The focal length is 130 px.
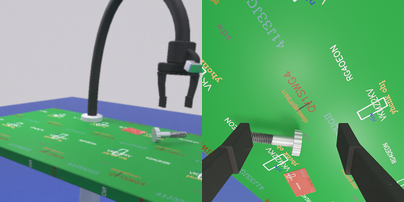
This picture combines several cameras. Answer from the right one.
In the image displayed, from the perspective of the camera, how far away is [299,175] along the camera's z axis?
1.048 feet

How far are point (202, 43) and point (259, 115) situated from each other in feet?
0.488

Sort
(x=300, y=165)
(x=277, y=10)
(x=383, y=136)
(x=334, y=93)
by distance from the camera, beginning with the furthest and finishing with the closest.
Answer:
1. (x=300, y=165)
2. (x=383, y=136)
3. (x=334, y=93)
4. (x=277, y=10)

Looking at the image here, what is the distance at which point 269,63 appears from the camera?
224mm

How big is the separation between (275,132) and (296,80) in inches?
4.62

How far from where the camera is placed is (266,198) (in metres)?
0.347

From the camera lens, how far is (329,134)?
11.01 inches

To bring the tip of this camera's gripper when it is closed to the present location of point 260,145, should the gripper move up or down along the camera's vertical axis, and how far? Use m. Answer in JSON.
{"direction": "down", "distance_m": 0.065}

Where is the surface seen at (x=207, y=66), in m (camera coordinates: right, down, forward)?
(-0.161, -0.058, 0.223)

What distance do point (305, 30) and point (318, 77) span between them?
77 millimetres

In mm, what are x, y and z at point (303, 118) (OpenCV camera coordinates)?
(2, 35, 264)

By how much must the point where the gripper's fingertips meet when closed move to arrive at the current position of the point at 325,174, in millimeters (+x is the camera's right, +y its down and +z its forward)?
(61, 146, 199)

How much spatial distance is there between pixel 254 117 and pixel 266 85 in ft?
0.231

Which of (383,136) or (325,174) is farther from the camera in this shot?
(325,174)

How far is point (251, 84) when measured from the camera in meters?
0.236

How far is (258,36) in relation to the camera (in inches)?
8.24

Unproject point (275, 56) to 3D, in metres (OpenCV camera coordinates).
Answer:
(-0.045, -0.074, 0.221)

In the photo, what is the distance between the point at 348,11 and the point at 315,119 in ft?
0.620

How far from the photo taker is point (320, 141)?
0.286m

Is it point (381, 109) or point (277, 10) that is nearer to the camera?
point (277, 10)

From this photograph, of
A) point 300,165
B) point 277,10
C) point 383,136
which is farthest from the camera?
point 300,165

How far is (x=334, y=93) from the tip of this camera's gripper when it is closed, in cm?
14.8

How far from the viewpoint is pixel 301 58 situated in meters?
0.223

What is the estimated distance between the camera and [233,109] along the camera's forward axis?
253mm

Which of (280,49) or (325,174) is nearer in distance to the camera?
(280,49)

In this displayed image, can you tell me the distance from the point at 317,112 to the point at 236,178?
0.252 meters

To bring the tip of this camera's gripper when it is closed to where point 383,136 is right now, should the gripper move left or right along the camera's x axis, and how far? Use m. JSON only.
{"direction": "right", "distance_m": 0.180}
